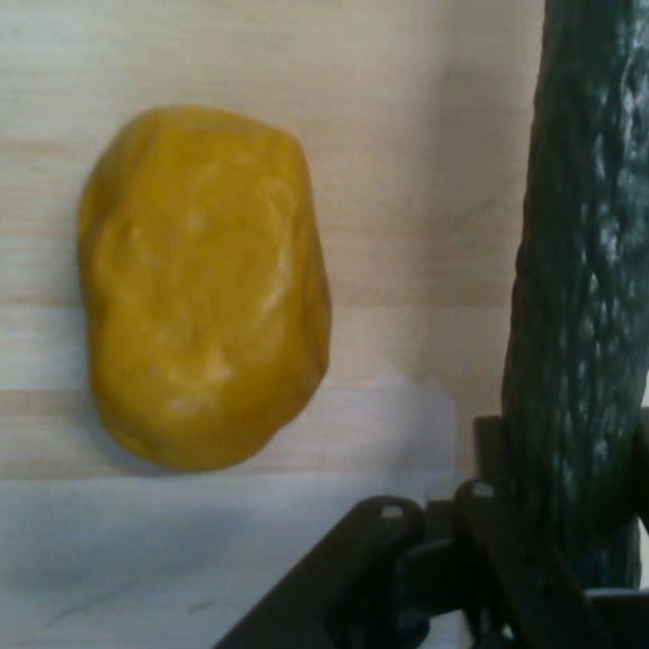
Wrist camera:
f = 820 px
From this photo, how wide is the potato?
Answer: about 5.8 centimeters
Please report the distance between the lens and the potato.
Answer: about 18.7 centimeters
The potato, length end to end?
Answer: about 8.9 centimeters
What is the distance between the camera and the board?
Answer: about 24.9 centimeters
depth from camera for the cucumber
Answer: about 15.3 centimeters
